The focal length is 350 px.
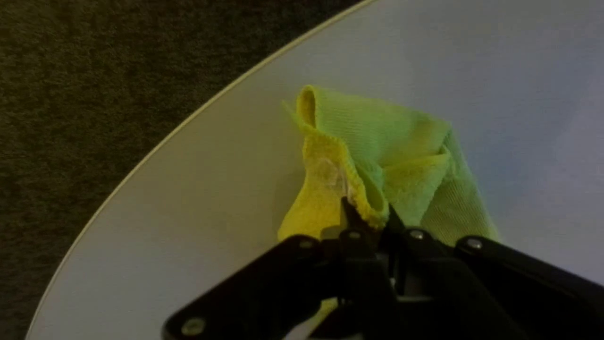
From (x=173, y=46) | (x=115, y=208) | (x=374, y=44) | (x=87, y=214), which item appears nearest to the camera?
(x=374, y=44)

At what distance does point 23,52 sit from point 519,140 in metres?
1.177

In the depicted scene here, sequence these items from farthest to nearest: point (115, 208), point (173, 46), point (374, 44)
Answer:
point (173, 46) → point (115, 208) → point (374, 44)

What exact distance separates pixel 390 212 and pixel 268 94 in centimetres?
13.5

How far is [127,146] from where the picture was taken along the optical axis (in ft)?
3.398

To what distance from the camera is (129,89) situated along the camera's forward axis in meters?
0.974

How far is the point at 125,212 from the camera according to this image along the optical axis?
0.282 meters

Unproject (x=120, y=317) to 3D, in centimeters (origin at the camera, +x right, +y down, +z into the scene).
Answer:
(-17.3, 13.7, 32.7)

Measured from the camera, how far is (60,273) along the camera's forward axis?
0.305m

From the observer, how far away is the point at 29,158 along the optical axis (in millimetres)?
1049

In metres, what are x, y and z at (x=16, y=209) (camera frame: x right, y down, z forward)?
(-0.922, 0.121, 1.113)

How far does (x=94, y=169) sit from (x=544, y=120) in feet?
3.775

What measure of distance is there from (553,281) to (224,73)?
0.959 m

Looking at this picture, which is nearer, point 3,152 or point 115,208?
point 115,208

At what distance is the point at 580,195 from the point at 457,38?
0.174m

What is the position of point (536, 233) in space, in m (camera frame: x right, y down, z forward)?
(0.201, 0.053, 0.300)

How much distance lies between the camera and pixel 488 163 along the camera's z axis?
272 mm

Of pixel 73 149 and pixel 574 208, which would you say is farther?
pixel 73 149

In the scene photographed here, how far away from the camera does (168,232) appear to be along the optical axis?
29.1 cm

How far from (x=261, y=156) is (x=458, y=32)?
0.162 metres

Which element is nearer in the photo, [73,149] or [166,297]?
[166,297]

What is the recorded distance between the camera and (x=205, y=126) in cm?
25.4

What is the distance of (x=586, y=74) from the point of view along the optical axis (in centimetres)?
24.6
